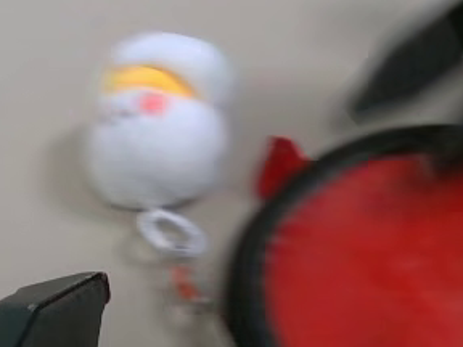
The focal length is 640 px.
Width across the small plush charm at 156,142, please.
4.6 cm.
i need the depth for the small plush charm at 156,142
20.5 cm.
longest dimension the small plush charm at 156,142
6.5 cm.
